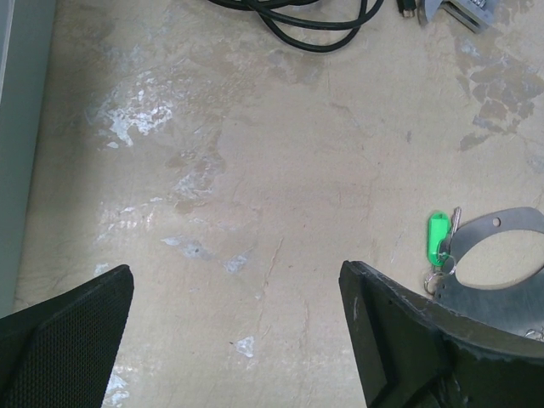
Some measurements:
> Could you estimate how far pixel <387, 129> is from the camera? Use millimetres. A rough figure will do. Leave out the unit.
333
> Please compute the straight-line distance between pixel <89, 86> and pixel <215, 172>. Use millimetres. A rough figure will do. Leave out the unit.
120
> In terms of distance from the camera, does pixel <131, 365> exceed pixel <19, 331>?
yes
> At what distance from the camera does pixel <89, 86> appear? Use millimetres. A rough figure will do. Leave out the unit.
286
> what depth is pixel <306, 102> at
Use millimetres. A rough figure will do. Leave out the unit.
319
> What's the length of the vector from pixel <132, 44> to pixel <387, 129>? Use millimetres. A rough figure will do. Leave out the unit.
230
